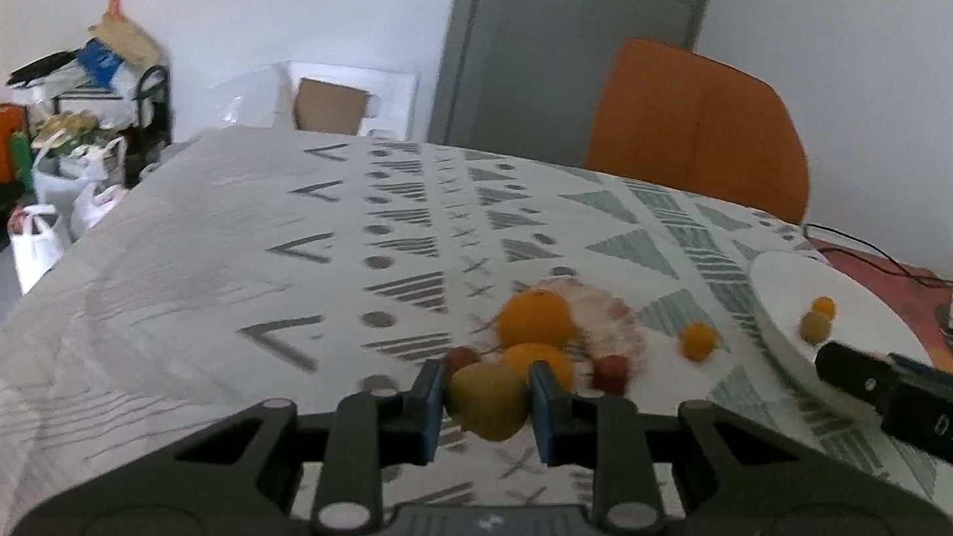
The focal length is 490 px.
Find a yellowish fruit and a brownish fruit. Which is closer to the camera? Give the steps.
Yellowish fruit: pixel (536, 314), depth ≈ 26.1 cm
Brownish fruit: pixel (488, 400), depth ≈ 13.0 cm
Comparison: 13.0 < 26.1
Closer to the camera: brownish fruit
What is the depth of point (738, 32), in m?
1.370
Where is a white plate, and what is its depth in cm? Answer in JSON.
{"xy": [786, 281], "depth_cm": 37.7}
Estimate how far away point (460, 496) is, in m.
0.192
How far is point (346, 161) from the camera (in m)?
0.436
